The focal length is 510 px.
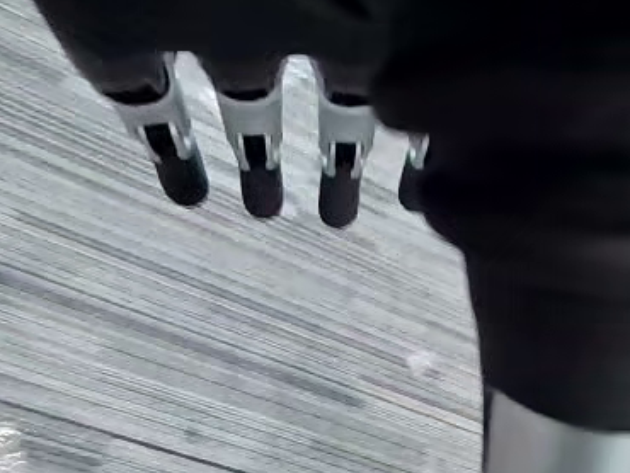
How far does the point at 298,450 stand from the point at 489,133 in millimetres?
541

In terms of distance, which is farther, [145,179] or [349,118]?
[145,179]

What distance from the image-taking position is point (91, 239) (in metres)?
0.559

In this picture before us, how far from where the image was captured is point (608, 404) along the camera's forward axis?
5.9 centimetres

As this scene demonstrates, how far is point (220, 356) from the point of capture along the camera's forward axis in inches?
21.59

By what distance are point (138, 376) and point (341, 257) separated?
266 mm

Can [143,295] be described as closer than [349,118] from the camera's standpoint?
No

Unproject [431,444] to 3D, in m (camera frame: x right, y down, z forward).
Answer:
(0.139, 0.248, 0.581)

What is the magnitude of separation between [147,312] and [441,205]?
0.526 meters

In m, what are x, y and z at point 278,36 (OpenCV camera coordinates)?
(-0.005, -0.028, 0.080)

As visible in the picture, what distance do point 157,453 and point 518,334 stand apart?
1.688 feet

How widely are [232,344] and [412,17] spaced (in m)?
0.529

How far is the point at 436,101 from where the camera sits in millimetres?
58

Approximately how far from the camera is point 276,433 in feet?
1.760

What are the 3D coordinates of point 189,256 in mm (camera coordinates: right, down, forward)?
(-138, 24, 579)

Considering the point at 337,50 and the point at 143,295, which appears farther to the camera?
the point at 143,295

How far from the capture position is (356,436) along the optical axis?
559 mm

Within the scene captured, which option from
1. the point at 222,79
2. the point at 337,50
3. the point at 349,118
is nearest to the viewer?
the point at 337,50

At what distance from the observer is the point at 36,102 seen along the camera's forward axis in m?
0.594

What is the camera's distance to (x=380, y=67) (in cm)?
6.7

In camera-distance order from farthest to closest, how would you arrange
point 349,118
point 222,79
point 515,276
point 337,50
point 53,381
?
1. point 53,381
2. point 349,118
3. point 222,79
4. point 337,50
5. point 515,276

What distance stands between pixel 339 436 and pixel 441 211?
1.772ft

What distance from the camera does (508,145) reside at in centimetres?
5.4
